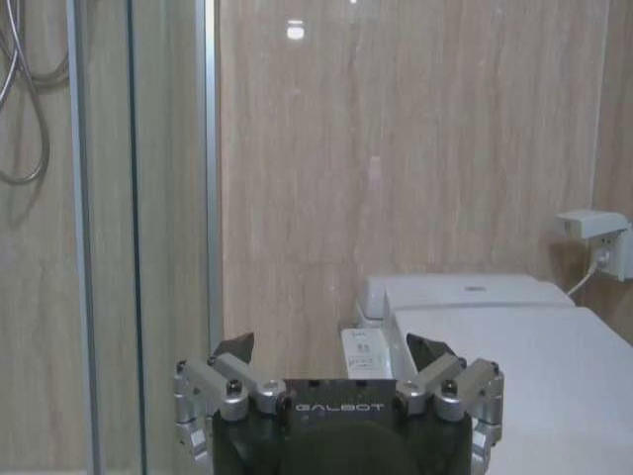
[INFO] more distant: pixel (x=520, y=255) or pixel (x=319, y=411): pixel (x=520, y=255)
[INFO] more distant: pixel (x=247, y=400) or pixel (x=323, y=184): pixel (x=323, y=184)
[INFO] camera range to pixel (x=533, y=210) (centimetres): 93.9
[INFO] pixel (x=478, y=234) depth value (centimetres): 93.4
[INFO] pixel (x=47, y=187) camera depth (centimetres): 85.7
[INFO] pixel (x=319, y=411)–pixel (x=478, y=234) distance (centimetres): 92.5
